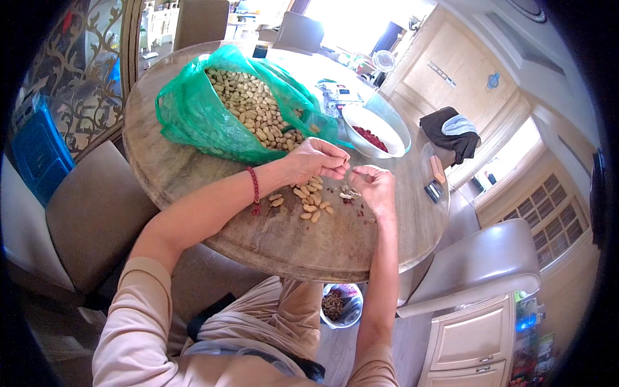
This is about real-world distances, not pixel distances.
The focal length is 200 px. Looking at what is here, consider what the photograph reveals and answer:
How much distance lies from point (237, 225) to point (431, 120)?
5.080 feet

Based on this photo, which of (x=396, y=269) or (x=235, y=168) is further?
(x=235, y=168)

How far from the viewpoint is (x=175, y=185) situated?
294 millimetres

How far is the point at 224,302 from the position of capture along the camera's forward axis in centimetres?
49.4

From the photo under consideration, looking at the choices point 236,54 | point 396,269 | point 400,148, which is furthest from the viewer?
point 400,148

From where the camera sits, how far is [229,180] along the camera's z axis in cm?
27.2

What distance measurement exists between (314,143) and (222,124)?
0.165 metres

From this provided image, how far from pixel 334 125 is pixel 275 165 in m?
0.195

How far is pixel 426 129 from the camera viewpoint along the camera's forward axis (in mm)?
1226

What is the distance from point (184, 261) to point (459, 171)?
3.171 meters

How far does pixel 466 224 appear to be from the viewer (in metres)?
2.065

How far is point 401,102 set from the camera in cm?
212.1

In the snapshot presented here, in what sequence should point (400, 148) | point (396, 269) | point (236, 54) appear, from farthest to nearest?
point (400, 148), point (236, 54), point (396, 269)

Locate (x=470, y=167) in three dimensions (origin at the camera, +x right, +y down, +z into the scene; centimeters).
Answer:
(254.2, -47.7, 220.1)

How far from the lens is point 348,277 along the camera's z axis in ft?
1.158

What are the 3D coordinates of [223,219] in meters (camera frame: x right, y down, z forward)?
(-0.116, 0.031, 0.270)

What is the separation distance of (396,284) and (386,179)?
195 mm

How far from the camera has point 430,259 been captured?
34.20 inches

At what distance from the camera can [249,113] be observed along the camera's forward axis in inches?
14.35

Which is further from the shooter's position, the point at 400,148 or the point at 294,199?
the point at 400,148

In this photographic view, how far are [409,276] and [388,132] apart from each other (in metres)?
0.638

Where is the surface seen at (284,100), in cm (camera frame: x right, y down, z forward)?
(-3.9, -20.3, 37.6)
